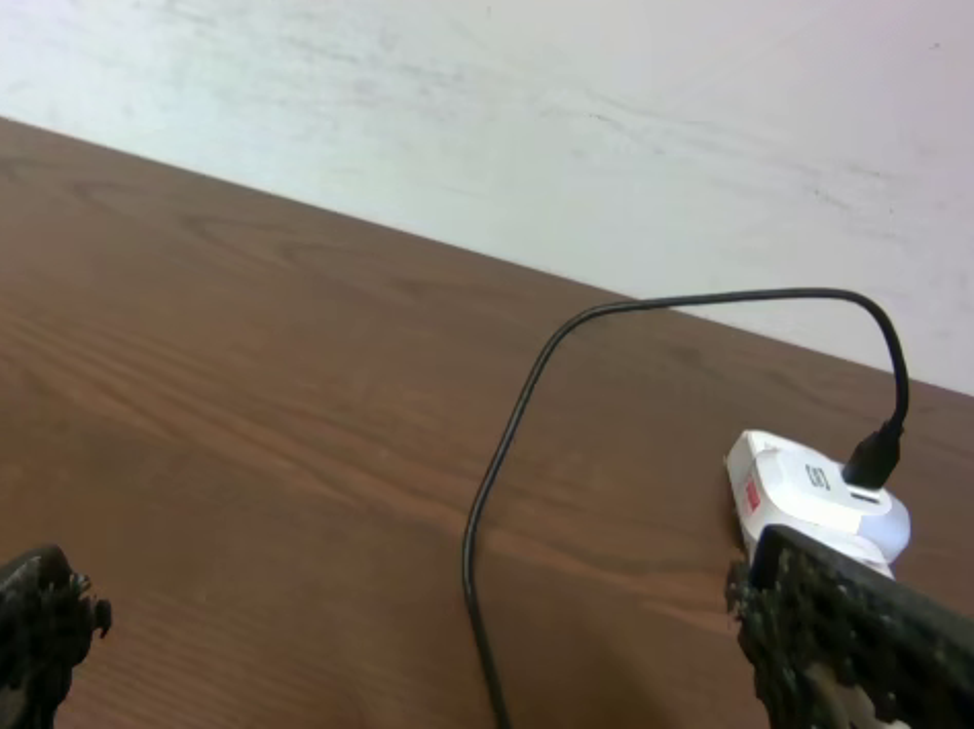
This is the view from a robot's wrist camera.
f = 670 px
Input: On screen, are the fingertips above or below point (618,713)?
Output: above
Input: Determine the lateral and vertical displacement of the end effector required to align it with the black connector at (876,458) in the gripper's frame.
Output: right 226mm, down 104mm
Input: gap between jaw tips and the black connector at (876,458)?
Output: 316mm
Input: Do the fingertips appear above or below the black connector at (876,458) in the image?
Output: below
